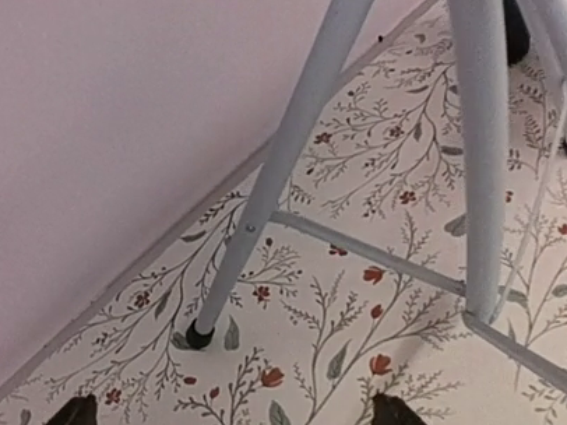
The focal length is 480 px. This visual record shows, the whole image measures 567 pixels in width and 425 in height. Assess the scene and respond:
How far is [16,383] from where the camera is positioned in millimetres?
368

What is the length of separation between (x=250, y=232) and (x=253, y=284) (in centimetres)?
15.1

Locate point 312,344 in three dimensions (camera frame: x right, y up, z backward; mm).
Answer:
(21, -93, -328)

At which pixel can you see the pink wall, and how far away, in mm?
(0, 62), 299 mm

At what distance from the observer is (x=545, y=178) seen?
0.36 m

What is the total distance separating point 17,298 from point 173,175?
18.9 centimetres

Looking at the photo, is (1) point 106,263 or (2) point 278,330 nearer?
(2) point 278,330

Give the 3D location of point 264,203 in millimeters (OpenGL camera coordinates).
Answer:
(-9, 4, -218)

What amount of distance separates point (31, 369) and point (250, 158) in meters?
0.31

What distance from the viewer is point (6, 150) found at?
326 mm

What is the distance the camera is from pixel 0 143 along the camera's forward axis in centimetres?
32.1

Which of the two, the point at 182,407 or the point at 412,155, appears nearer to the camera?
the point at 182,407

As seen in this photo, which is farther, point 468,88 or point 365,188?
point 365,188

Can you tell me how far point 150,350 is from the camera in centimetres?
36.1

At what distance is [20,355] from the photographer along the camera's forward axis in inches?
15.27

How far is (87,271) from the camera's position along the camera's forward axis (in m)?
0.42

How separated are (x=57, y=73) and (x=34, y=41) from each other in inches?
1.33

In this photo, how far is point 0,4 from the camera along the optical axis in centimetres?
28.2
